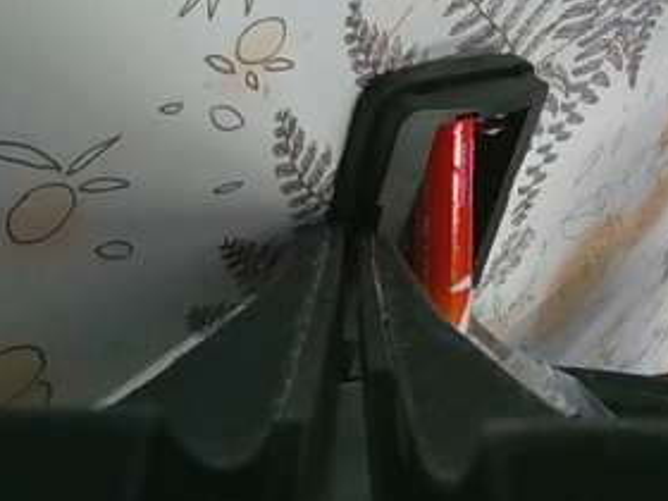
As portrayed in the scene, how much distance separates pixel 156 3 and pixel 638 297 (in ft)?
0.935

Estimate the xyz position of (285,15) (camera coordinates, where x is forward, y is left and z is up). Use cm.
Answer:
(11.7, 0.6, 3.0)

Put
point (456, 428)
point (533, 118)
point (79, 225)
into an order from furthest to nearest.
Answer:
point (533, 118)
point (79, 225)
point (456, 428)

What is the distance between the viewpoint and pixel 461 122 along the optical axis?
0.482 feet

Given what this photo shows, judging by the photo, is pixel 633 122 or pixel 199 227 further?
pixel 633 122

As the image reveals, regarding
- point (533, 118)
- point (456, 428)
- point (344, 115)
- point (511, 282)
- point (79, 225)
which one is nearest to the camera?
point (456, 428)

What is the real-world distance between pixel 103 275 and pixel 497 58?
77 mm

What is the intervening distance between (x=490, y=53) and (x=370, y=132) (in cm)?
3.4

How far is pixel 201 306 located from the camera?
141 millimetres

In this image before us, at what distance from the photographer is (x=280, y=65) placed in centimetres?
12.2

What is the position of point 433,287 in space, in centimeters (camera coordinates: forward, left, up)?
(15.8, -1.7, -0.6)

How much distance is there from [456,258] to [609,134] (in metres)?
0.092

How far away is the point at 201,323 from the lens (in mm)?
143

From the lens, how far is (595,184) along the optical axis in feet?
0.790

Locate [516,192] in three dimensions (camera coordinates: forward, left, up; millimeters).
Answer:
(205, -40, 13)

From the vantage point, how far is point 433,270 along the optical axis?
0.157 m

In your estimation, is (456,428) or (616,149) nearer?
(456,428)

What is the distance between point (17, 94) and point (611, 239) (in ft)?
0.721

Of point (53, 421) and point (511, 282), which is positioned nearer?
point (53, 421)

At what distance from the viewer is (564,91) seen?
0.194 meters

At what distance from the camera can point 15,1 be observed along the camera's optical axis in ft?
0.288

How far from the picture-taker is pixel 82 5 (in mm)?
94
